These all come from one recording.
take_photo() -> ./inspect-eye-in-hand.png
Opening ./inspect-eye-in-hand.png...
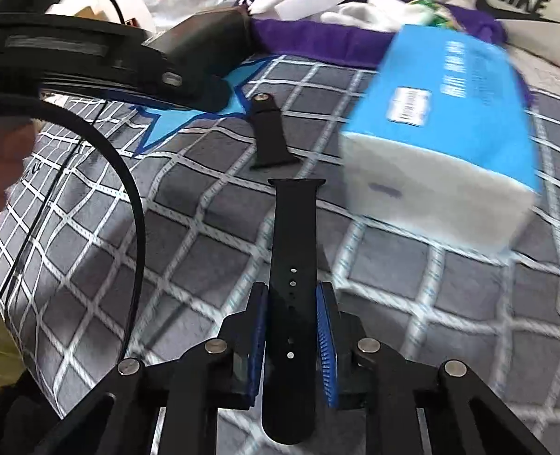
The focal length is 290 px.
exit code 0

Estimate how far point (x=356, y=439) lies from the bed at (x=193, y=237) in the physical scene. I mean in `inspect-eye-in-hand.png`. approx 5.2 in
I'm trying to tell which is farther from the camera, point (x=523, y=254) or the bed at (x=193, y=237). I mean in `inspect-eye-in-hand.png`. My answer is the bed at (x=193, y=237).
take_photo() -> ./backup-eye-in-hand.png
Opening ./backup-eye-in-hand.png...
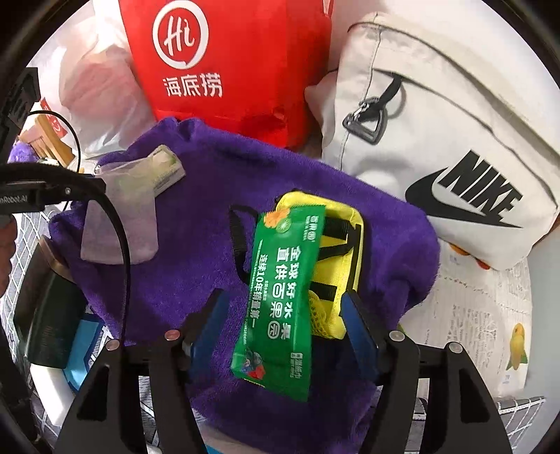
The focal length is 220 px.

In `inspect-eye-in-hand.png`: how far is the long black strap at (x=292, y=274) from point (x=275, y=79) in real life It's about 7.7 in.
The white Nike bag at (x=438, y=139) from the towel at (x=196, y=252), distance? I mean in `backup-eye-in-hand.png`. Approximately 8.6 in.
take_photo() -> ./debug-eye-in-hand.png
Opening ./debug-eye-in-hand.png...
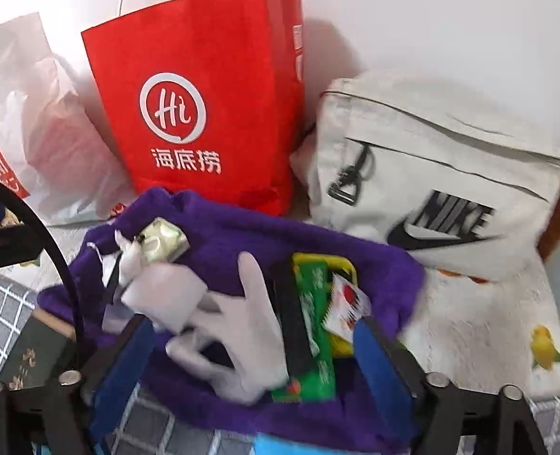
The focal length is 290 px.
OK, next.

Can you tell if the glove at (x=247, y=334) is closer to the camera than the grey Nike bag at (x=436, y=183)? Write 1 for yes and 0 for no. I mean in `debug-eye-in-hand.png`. 1
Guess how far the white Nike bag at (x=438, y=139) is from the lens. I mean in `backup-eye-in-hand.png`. I'd estimate 4.8 in.
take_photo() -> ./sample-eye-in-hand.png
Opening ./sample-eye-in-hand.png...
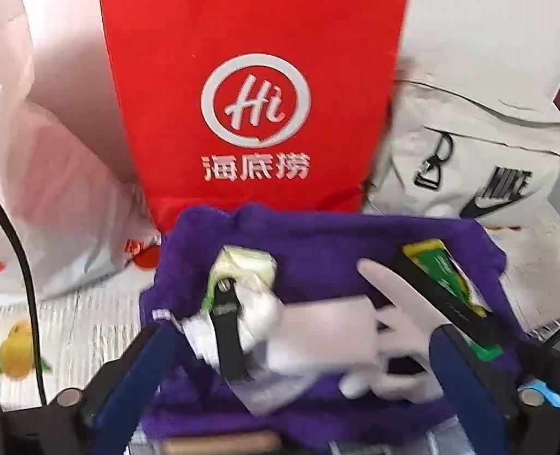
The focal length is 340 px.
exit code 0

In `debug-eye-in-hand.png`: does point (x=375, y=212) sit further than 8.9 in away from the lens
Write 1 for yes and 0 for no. 1
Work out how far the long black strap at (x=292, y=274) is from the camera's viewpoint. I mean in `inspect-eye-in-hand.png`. Roughly 4.8 in from the viewpoint.
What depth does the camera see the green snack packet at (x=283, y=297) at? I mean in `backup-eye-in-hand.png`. Somewhere near 4.8 in.
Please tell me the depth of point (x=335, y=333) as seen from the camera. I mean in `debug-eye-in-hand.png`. Depth: 8.8 in.
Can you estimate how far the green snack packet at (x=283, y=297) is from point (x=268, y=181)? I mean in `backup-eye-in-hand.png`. Close to 4.9 in.
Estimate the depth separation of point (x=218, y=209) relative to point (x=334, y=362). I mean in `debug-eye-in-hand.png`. Roughly 4.5 in farther from the camera.
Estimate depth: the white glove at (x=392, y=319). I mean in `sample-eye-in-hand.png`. The camera is 10.5 in from the white glove at (x=392, y=319).
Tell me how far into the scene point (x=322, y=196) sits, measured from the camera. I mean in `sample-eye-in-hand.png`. Maybe 13.3 in.
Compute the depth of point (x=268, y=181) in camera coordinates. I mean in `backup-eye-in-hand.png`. Somewhere near 8.1 in.
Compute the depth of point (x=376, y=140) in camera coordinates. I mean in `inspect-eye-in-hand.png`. That's 4.0 in.
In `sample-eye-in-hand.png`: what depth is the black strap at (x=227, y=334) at It's 10.0 in away.
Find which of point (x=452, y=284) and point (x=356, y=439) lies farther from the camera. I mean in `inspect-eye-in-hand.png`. Probably point (x=452, y=284).
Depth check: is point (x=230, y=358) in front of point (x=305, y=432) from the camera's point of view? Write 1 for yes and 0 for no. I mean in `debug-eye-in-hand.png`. 0
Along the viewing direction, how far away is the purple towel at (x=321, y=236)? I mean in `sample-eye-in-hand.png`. Approximately 13.9 in.
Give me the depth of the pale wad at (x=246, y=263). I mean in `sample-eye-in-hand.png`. It's 12.0 in away.
